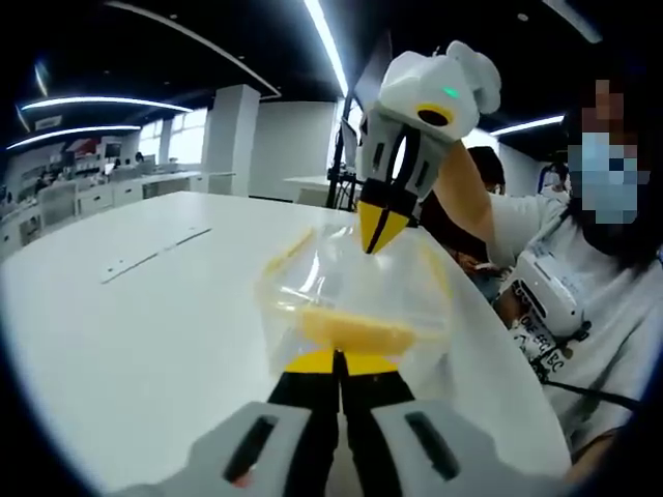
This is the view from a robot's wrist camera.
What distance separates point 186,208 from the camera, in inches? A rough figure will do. 24 in
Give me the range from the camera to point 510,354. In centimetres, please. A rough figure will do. 18 cm
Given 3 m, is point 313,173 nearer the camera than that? no
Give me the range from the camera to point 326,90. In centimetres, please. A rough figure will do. 395 cm
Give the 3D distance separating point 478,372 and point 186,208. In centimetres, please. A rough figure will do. 84 cm
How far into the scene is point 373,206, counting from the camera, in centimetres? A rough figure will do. 20 cm
